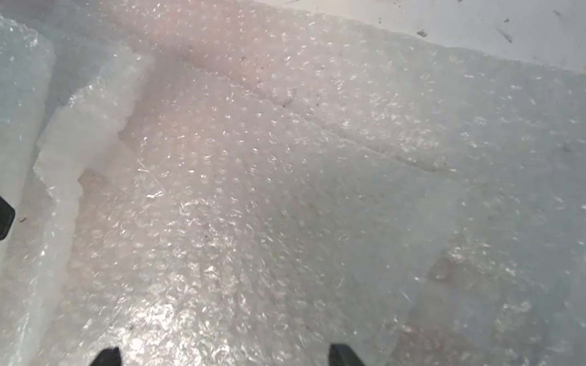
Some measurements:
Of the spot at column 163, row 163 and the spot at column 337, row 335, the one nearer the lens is the spot at column 337, row 335.
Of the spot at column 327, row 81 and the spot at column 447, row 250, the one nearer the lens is the spot at column 447, row 250.
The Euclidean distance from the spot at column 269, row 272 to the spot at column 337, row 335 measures 0.04 m.
